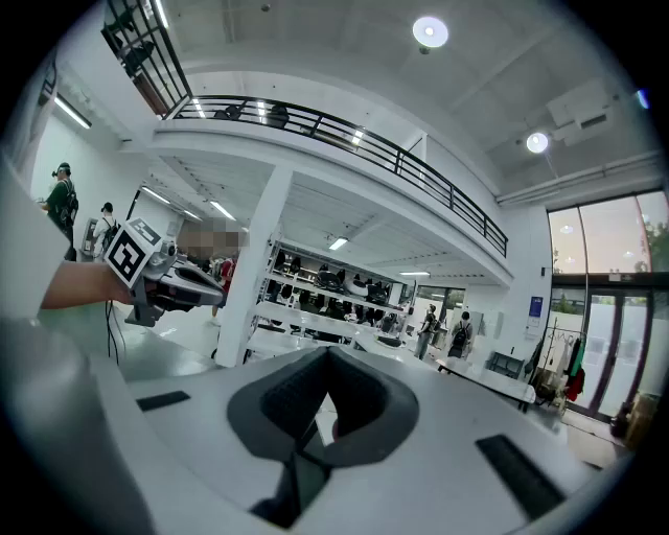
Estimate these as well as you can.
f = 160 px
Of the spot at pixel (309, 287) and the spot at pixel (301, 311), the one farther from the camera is the spot at pixel (301, 311).
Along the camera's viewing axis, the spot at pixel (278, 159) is 5.0 ft out.
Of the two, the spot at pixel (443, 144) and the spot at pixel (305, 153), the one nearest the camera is the spot at pixel (305, 153).
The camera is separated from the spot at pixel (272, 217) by 5.0 ft.
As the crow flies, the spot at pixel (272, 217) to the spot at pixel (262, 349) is 4.7 ft.
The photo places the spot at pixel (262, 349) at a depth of 5.1 ft.
